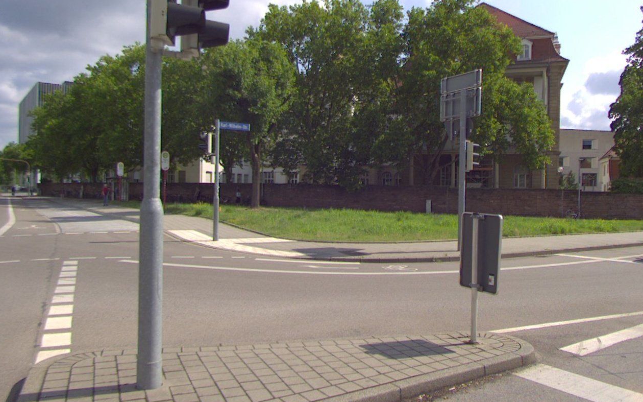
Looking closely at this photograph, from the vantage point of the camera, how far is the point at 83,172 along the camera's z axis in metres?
79.4

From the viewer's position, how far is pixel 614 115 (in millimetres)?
71205

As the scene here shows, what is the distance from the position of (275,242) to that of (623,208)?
1390 inches

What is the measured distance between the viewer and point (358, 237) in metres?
16.2

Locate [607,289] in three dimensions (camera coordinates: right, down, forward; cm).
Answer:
(508, 152, 884)

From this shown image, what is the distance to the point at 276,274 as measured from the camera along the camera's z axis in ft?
32.5

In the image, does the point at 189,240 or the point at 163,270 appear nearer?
the point at 163,270

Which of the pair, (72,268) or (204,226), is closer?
(72,268)

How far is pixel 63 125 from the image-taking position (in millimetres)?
60331

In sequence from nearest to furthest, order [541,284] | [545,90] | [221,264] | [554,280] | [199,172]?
[541,284] → [554,280] → [221,264] → [545,90] → [199,172]

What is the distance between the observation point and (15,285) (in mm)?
7961

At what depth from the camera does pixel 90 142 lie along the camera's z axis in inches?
2439

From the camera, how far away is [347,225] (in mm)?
20141

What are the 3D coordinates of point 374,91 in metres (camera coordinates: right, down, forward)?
(4.54, -8.92, 42.60)

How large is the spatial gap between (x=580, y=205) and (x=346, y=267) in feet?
115

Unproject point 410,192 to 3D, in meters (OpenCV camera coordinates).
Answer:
(7.90, -0.77, 44.52)

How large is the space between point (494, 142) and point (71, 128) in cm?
4605

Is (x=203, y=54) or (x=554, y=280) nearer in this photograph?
(x=203, y=54)

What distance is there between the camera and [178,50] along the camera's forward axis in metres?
3.67

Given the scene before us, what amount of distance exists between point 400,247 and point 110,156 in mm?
46117

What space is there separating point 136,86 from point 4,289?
53548 millimetres

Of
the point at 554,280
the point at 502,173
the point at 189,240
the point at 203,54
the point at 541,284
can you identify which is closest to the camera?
the point at 203,54

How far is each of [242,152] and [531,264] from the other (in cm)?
3662
